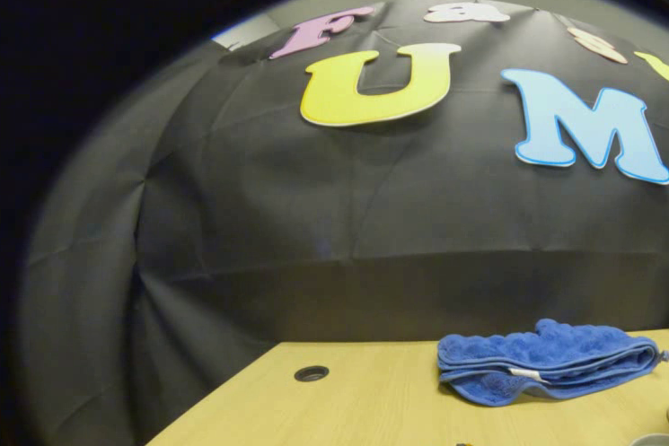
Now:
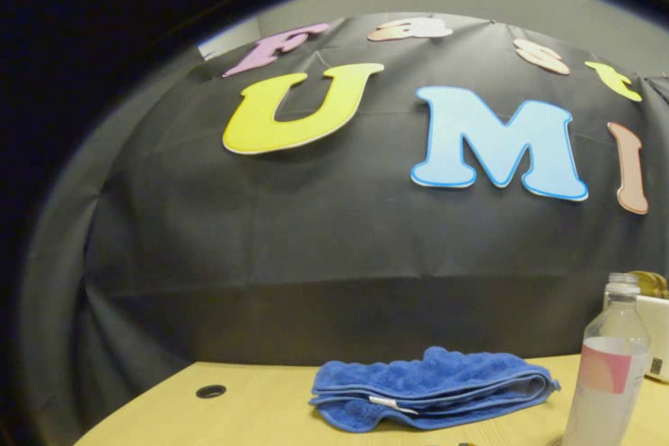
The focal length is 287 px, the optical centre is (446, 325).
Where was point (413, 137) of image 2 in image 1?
[507, 116]
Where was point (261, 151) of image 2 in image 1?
[353, 123]
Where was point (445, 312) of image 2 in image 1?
[554, 287]
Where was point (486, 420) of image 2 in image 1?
[609, 389]
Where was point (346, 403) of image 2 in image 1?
[483, 376]
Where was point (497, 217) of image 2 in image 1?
[596, 196]
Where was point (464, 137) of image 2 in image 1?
[558, 119]
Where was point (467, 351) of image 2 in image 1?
[573, 324]
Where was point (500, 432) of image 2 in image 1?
[625, 400]
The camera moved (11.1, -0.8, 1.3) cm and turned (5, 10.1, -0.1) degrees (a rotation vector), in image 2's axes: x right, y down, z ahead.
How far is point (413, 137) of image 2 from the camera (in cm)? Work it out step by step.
In image 1: (507, 116)
Lens distortion: too large to triangulate
Depth by eye ~ 44.3 cm
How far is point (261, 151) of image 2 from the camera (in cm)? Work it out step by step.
In image 1: (353, 123)
Lens distortion: too large to triangulate
Depth by eye ~ 37.7 cm
